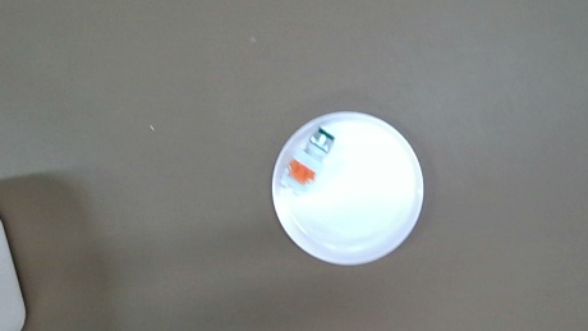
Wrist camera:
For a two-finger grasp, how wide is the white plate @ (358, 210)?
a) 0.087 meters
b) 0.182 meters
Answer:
b)
